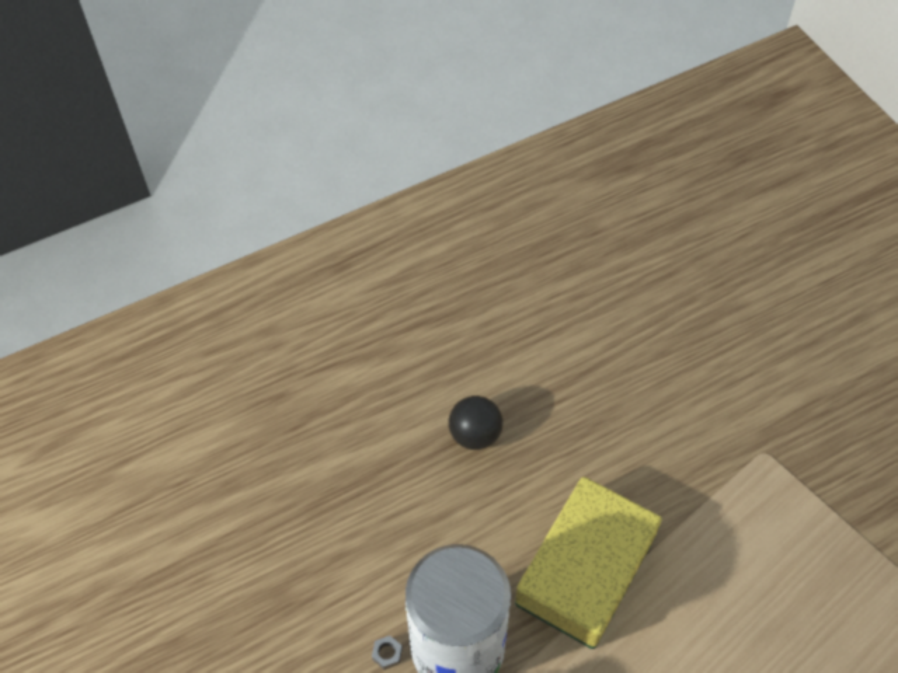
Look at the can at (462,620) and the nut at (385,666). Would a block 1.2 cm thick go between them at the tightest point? No.
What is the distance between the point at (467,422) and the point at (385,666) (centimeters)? 18.8
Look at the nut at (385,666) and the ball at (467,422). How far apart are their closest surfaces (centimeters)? 15.4
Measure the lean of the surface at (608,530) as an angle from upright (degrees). 90
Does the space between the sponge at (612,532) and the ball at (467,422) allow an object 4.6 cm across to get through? Yes.
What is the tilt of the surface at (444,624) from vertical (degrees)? 90
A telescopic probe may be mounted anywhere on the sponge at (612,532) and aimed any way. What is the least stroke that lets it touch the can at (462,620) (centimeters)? 1.9
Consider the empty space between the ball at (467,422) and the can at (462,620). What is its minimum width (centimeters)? 11.7
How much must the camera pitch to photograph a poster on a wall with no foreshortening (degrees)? 58
